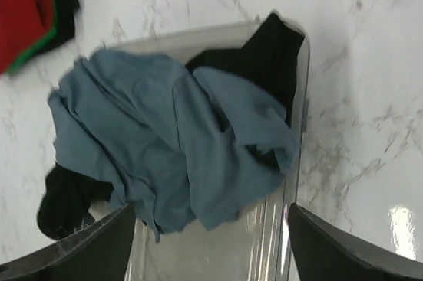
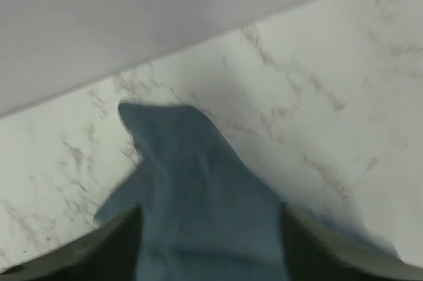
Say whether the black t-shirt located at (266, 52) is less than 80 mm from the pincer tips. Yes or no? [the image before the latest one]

no

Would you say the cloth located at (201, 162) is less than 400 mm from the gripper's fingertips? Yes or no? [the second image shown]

yes

